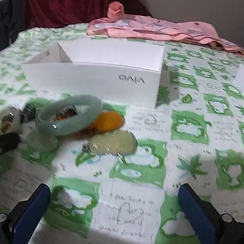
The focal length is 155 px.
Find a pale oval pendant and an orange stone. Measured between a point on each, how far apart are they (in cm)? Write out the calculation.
Pale oval pendant: at (112, 143), depth ≈ 13.8 cm
Orange stone: at (108, 121), depth ≈ 14.6 cm
Difference across the image ≈ 2.1 cm
Depth difference = 14.6 - 13.8 = 0.8 cm
Straight-line distance = √(difference across the image² + depth difference²) = √(2.1² + 0.8²) = 2.2 cm
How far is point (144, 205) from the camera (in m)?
0.10
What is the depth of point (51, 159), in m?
0.13
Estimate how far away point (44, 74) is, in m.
0.17
